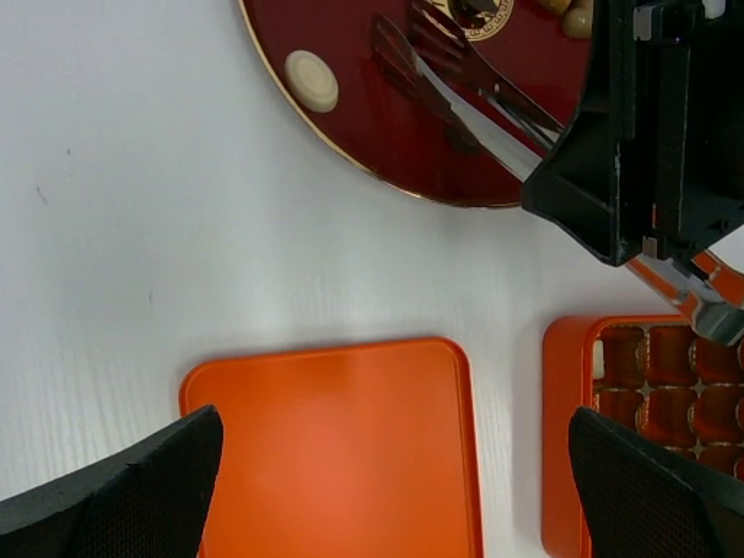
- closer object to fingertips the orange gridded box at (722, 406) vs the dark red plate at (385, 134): the dark red plate
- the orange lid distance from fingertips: 0.250 m
